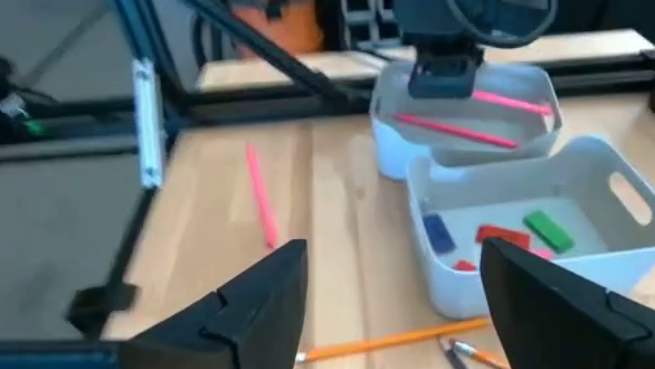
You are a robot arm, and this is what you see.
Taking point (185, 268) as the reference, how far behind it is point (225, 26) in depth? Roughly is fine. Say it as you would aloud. Seven centimetres.
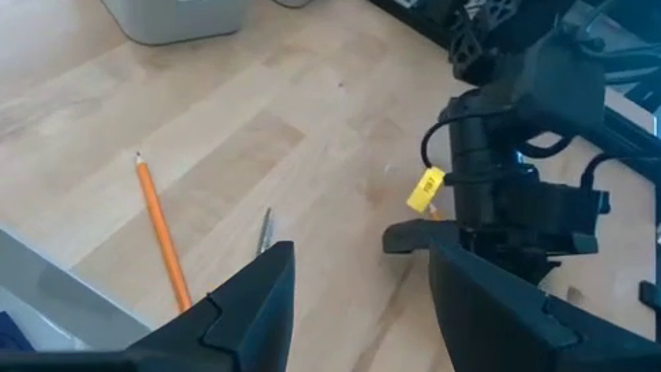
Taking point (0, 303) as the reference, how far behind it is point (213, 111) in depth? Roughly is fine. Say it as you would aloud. Fourteen centimetres.
